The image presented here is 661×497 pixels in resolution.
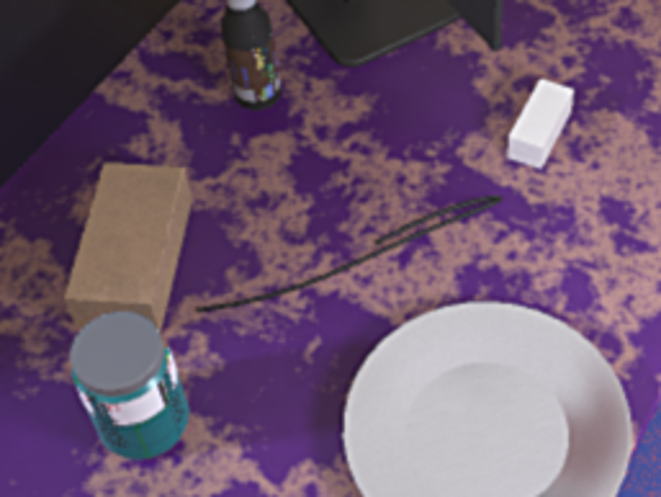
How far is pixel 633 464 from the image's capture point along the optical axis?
6.535 feet

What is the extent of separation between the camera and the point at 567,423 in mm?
1169

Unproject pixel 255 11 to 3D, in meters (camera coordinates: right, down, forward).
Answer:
(-0.076, -0.241, 1.319)

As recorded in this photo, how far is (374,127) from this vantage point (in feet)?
4.563

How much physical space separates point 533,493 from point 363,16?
60.2cm

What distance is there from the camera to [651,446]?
6.583 feet

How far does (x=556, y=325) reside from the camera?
1.207m

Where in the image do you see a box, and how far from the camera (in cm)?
(129, 243), 126.0 cm

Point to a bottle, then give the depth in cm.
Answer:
(250,47), 133.7 cm

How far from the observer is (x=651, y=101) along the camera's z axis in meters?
1.384

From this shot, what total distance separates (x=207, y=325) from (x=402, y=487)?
0.257 m

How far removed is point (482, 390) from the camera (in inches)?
47.06

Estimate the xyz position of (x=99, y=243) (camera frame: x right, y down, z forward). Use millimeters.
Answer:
(-221, -5, 1263)

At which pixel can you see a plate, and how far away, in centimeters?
(487, 431), 117.1 centimeters

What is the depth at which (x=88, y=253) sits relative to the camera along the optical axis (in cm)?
125.6
